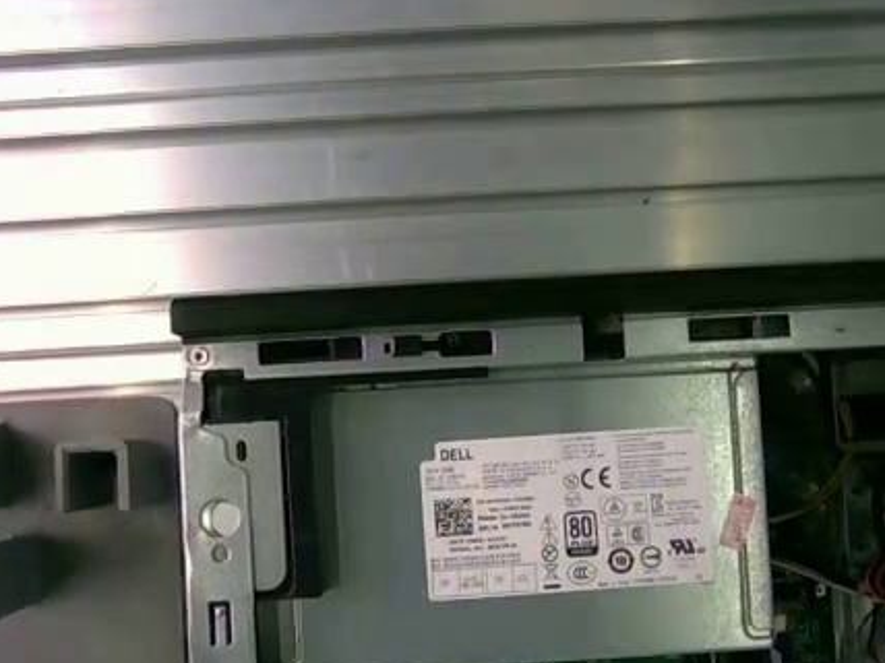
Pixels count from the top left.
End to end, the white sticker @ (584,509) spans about 8 cm.
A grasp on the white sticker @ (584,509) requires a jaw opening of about 4 cm.
